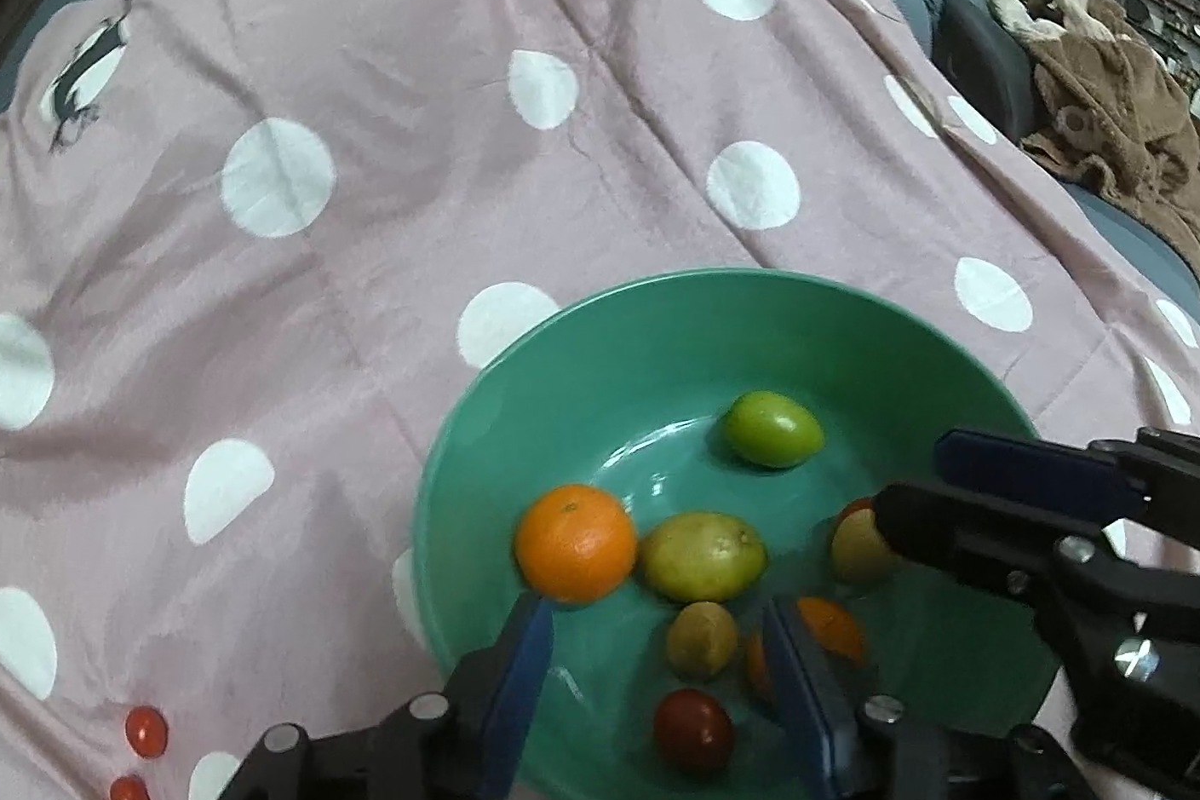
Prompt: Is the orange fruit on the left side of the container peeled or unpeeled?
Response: Unpeeled

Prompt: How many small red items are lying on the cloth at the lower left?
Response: Two

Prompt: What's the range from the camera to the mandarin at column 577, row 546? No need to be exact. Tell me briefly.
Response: It's about 18 centimeters away.

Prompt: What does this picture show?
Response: A green bowl holding several colourful fruits sits on a pink cloth with white spots, with dark gripper fingers reaching in from the bottom and right.

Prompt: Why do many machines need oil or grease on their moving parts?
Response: Lubrication reduces friction and wear between the parts.

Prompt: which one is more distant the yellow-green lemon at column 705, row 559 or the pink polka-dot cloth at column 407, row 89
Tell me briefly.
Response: That would be the pink polka-dot cloth.

